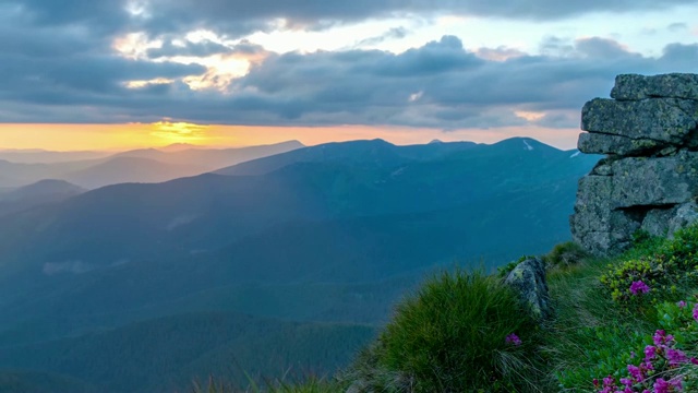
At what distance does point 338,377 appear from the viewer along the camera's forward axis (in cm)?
1105

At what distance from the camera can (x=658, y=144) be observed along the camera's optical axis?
1906 cm

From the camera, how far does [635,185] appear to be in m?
19.1

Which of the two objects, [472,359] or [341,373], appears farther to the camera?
[341,373]

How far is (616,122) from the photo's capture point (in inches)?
792

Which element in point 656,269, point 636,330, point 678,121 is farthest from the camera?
point 678,121

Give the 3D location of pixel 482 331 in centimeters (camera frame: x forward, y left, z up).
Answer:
(937, -229, -231)

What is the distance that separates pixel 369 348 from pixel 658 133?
1344cm

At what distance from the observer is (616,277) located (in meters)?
10.7

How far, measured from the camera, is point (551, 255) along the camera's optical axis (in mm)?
20250

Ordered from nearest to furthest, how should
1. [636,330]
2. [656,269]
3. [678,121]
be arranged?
[636,330] < [656,269] < [678,121]

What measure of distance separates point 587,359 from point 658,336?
6.93 feet

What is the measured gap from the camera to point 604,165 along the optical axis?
20609 millimetres

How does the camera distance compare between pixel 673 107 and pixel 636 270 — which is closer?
pixel 636 270

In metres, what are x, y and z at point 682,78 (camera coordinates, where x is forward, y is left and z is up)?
(19.22, -11.72, 4.16)

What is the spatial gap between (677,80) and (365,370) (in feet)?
52.8

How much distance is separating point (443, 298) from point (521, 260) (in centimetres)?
429

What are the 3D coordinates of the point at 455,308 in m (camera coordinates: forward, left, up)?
(9.64, -1.88, -1.97)

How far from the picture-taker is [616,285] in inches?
407

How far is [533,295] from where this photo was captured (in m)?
10.8

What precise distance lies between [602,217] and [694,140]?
12.8 ft

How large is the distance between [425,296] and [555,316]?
265cm

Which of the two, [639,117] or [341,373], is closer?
[341,373]
